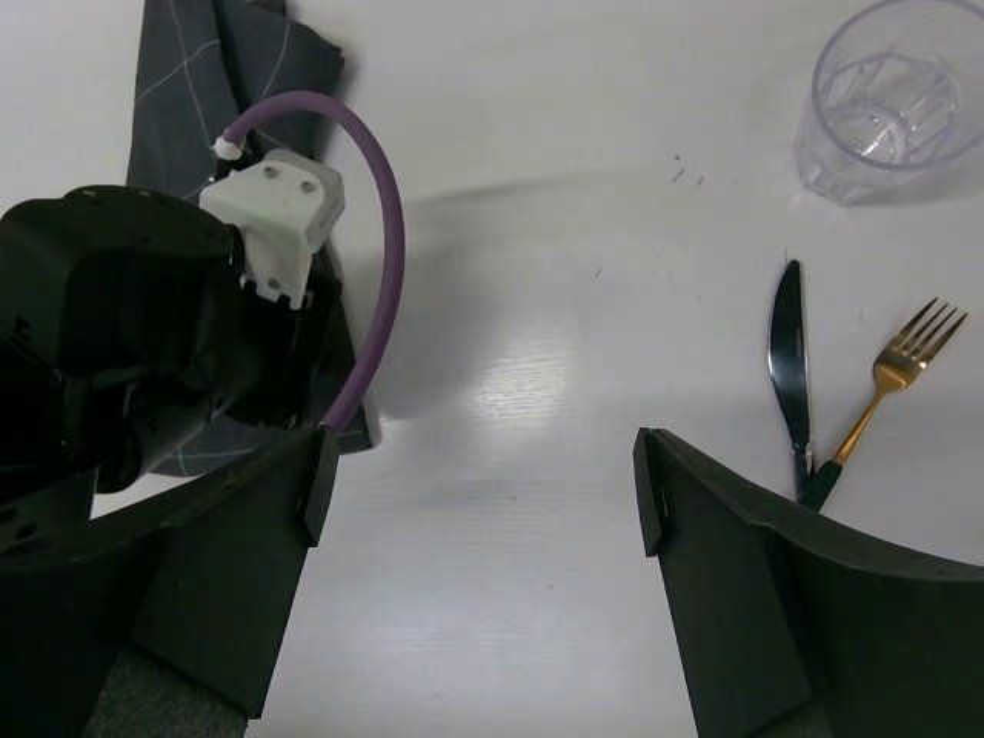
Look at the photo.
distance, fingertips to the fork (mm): 319
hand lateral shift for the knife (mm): right by 178
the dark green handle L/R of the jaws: right
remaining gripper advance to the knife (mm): 171
